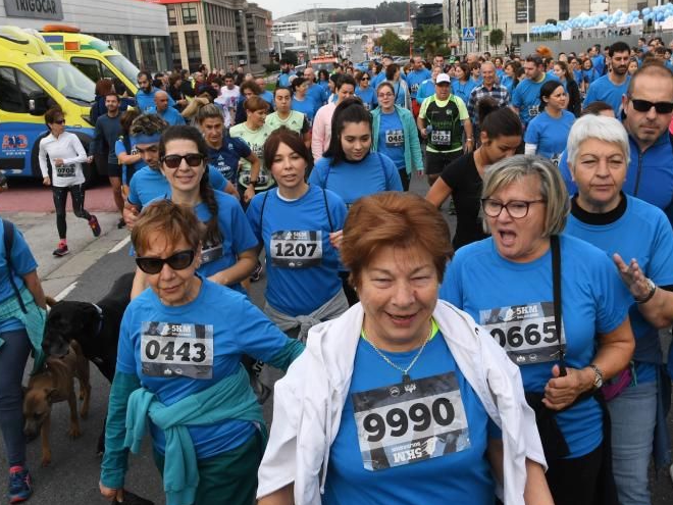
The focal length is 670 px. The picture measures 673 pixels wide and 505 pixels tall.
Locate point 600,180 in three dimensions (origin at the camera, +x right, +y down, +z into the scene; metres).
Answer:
(1.07, -0.29, 2.63)

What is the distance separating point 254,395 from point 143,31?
4396 centimetres

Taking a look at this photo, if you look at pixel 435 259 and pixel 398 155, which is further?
pixel 398 155

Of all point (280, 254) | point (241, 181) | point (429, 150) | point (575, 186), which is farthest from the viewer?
point (429, 150)

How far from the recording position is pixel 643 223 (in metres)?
2.64

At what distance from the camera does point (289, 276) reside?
4066 mm

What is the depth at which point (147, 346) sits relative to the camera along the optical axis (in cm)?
273

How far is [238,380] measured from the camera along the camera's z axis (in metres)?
2.82

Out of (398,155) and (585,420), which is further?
(398,155)

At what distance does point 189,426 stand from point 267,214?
1.73 metres

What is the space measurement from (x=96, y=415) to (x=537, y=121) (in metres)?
4.58

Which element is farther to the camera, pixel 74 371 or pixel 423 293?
pixel 74 371

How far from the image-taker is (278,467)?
72.3 inches

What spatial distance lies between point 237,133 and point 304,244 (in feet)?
13.5

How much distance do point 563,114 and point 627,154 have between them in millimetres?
3970

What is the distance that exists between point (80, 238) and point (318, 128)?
400 cm

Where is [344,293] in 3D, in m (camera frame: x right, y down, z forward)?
(0.06, 0.27, 4.50)

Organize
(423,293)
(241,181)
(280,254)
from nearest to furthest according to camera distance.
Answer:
(423,293) → (280,254) → (241,181)

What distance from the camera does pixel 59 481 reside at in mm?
4300

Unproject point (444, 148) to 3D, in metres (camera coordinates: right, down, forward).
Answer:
(1.49, -1.44, 9.20)

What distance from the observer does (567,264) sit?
2340 mm

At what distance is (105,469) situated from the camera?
2.78m

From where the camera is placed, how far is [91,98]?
1413cm
